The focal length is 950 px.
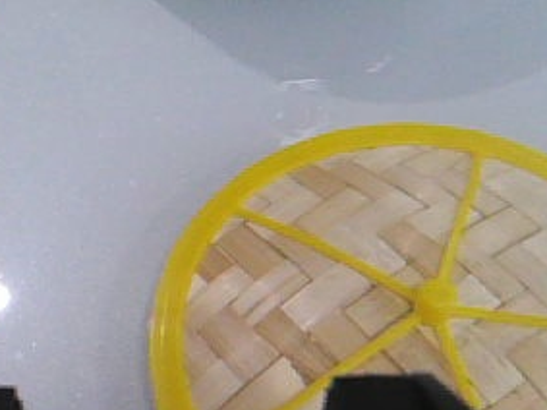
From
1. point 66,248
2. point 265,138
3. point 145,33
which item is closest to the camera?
point 66,248

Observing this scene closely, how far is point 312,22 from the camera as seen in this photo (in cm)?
51.8

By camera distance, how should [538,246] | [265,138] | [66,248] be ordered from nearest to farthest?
1. [538,246]
2. [66,248]
3. [265,138]

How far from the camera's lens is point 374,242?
399mm

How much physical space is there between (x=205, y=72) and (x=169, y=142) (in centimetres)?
4.9

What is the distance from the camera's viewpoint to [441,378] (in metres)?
0.36

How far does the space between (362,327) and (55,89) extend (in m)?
0.21

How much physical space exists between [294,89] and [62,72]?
0.401ft

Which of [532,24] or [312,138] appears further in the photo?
[532,24]

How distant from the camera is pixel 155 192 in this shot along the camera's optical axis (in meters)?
0.45

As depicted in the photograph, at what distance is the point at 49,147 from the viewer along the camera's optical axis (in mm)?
465

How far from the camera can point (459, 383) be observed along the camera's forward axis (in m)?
0.36

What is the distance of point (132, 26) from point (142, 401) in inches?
8.56

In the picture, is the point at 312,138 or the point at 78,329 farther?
the point at 312,138

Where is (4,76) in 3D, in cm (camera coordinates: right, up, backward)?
(-14.2, 6.8, -49.1)

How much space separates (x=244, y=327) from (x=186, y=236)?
0.05 meters

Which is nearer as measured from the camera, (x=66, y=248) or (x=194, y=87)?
(x=66, y=248)

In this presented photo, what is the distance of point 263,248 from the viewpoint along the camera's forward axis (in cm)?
40.5

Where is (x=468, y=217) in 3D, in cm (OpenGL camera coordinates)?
(8.0, -0.5, -41.1)

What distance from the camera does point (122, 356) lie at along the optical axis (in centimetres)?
40.4

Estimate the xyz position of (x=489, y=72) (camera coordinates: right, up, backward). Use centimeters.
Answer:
(10.8, 6.7, -50.1)

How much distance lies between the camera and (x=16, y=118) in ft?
1.56

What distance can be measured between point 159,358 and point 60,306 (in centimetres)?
6.1
